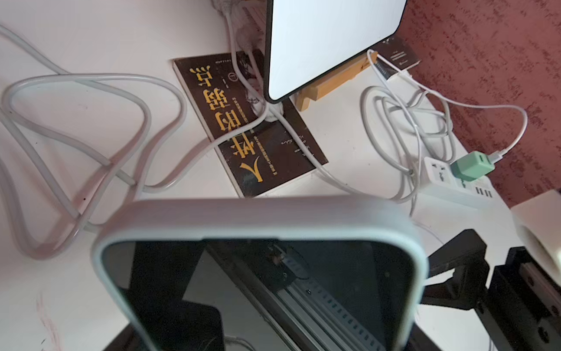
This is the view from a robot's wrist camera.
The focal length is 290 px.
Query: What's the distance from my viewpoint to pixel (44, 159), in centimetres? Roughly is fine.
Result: 28 centimetres
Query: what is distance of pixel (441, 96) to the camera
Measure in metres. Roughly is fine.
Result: 0.62 metres
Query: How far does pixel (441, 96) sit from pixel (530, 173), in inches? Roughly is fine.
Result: 9 inches
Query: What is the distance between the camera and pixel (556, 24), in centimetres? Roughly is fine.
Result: 51 centimetres
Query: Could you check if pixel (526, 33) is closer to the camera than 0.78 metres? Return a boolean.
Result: True
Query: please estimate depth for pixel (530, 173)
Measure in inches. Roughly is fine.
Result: 24 inches
